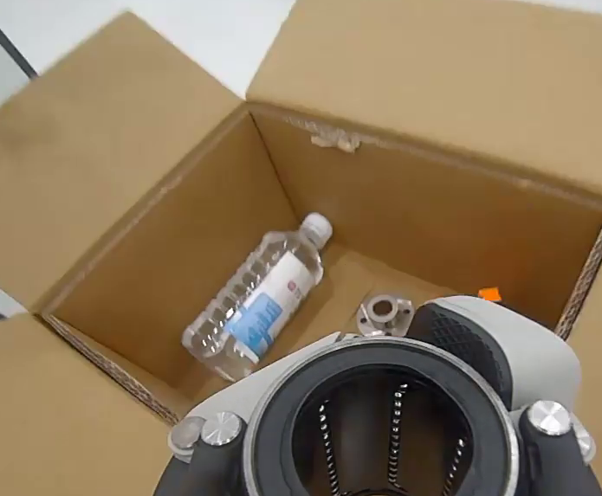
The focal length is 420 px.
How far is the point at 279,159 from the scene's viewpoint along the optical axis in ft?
1.332

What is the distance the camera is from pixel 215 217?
0.384 meters

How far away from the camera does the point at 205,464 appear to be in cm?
8.2

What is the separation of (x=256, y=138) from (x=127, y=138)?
99 mm

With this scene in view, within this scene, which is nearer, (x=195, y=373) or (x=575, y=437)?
(x=575, y=437)

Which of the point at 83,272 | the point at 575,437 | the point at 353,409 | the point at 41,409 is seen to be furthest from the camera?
the point at 83,272

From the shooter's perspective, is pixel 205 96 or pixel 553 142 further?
pixel 205 96

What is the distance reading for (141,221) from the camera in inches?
13.31

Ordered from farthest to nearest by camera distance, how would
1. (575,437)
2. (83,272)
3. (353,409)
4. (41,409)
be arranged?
1. (83,272)
2. (41,409)
3. (353,409)
4. (575,437)

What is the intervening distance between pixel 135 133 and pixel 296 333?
0.215 m

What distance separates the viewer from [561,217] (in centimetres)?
24.4

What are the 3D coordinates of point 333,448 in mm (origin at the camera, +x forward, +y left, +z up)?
(100, -8, -51)

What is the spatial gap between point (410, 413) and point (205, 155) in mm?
304

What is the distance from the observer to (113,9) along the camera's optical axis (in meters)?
2.481

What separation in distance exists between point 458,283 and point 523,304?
0.208 ft

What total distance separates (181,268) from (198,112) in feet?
0.420

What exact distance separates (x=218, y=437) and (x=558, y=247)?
26.3 centimetres

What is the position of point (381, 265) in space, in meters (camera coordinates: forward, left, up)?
(0.431, -0.083, -0.024)

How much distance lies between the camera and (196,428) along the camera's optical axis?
0.308 ft

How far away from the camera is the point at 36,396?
0.771 feet

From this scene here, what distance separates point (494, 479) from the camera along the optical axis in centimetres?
6.8

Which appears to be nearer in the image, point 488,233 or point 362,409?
point 362,409

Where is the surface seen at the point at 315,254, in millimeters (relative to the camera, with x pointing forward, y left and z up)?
(413, -14, -13)
